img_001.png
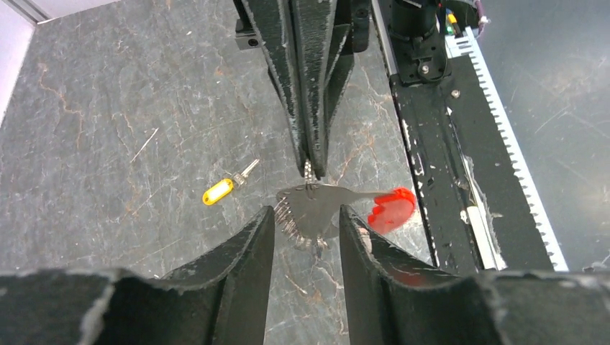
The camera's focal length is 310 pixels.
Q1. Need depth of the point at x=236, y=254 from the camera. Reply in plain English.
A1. Depth: 9.0 cm.

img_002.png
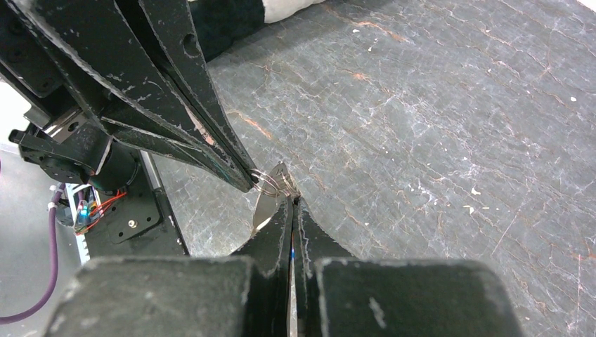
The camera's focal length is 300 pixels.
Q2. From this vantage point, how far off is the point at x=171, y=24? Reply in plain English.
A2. 10.9 cm.

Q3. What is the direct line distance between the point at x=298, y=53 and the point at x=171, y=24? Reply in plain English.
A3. My estimate is 41.3 cm.

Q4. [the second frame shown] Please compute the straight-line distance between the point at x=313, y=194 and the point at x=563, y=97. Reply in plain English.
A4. Around 37.0 cm, point to point.

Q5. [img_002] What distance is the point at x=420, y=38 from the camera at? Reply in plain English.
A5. Roughly 48.2 cm.

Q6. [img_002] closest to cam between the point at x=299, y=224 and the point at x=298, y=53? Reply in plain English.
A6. The point at x=299, y=224 is closest.

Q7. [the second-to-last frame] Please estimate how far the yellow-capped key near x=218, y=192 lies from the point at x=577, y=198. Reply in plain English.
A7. 43.1 cm or so.

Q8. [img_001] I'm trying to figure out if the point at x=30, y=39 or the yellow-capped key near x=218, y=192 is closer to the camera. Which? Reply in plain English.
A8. I'd say the yellow-capped key near x=218, y=192.

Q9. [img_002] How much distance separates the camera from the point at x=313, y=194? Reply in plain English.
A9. It's 39.7 cm away.

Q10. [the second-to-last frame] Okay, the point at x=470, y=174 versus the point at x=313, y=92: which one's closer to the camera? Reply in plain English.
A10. The point at x=313, y=92 is the nearer one.

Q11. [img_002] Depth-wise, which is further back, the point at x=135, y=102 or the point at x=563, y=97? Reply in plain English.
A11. The point at x=563, y=97 is more distant.

